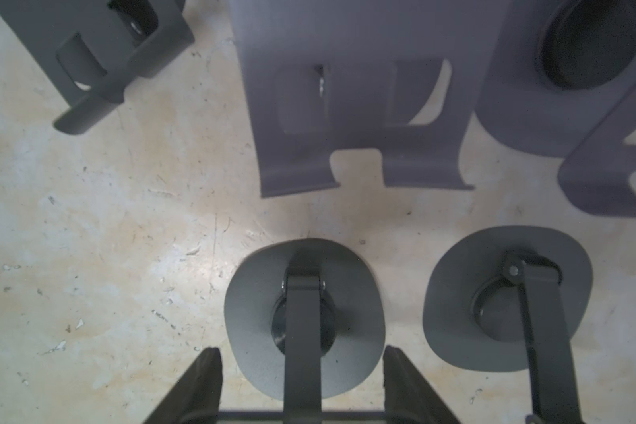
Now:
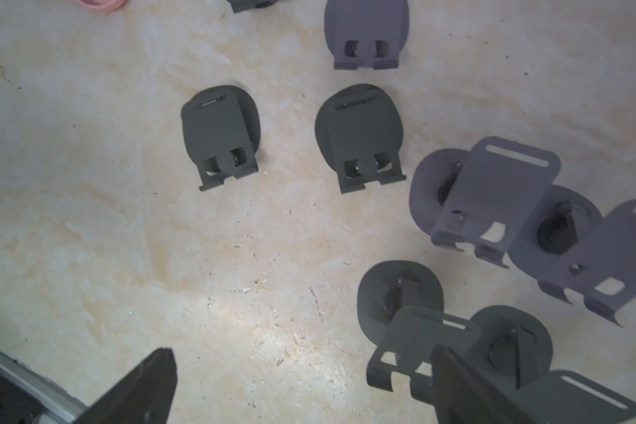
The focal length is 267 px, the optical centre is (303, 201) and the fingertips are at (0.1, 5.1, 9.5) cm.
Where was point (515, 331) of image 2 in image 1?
[517, 271]
